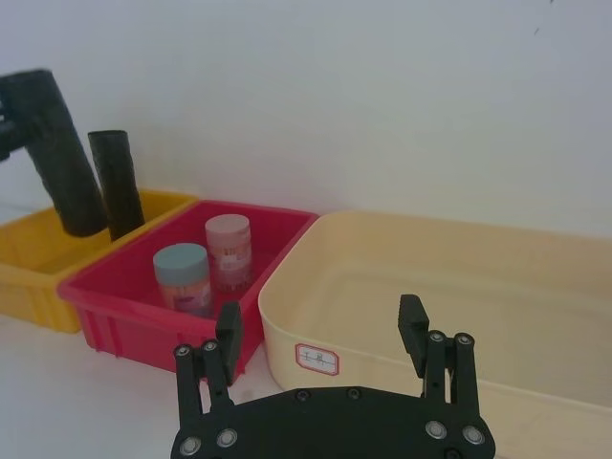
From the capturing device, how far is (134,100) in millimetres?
515

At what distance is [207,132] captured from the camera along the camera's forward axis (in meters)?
0.499

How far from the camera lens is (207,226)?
0.412 m

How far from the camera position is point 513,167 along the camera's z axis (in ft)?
1.309

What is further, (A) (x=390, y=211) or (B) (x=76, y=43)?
(B) (x=76, y=43)

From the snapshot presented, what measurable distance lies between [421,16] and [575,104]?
17.1 centimetres

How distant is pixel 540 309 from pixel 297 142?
33.3cm

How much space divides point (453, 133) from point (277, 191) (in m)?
0.226

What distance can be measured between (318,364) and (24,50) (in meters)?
0.611

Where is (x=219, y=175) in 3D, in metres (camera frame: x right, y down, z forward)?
(-0.122, -0.075, 0.520)

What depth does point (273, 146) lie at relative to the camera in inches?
18.80

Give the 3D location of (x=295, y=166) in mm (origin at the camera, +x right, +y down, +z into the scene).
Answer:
(-16, -80, 480)

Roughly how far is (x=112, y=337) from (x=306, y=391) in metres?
0.278

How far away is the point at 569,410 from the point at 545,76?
30.0 cm

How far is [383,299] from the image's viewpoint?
42.5 centimetres

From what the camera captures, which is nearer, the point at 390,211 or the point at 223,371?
the point at 223,371

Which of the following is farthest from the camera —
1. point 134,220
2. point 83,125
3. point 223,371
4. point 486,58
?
point 83,125

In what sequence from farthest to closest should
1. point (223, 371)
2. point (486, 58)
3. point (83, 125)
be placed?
point (83, 125)
point (486, 58)
point (223, 371)

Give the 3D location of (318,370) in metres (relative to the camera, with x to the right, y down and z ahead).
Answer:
(0.008, 0.100, 0.266)

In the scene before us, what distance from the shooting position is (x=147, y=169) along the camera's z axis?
555 mm

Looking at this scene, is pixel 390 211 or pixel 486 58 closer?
pixel 486 58

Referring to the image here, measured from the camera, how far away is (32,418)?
11.65 inches

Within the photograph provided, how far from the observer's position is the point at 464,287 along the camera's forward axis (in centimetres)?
43.8
